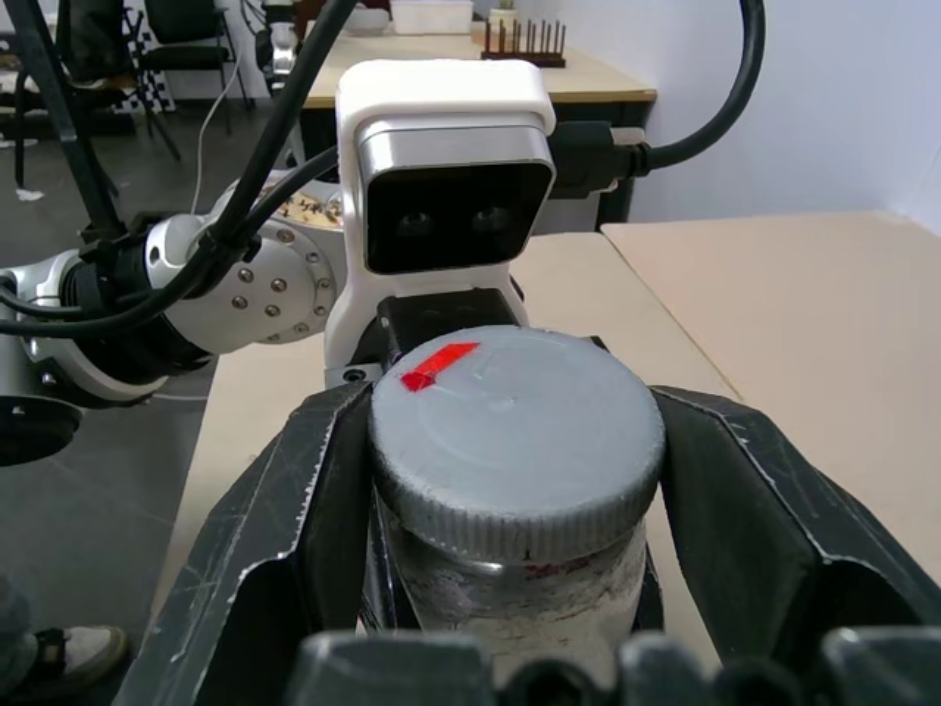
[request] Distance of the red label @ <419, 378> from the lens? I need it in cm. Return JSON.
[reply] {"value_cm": 10.1}
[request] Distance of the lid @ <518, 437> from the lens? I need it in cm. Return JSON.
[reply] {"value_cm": 8.9}
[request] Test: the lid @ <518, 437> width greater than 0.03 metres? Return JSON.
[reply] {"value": true}
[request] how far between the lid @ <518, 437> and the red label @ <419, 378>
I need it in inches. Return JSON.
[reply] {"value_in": 0.9}
